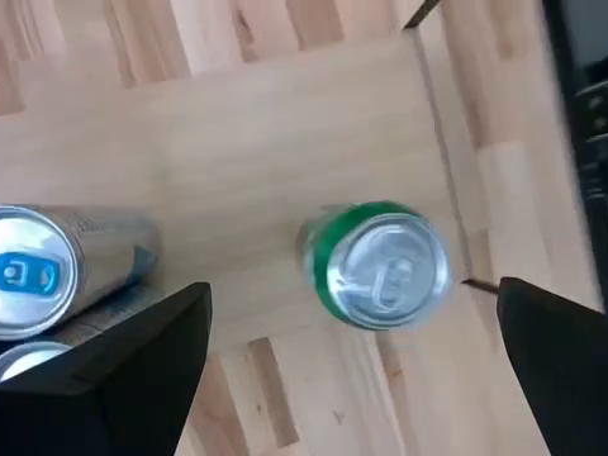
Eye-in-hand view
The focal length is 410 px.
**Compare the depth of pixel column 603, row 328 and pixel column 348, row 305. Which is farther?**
pixel column 348, row 305

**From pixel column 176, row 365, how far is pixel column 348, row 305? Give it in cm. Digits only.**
10.9

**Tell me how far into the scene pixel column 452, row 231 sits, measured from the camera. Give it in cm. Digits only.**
31.6

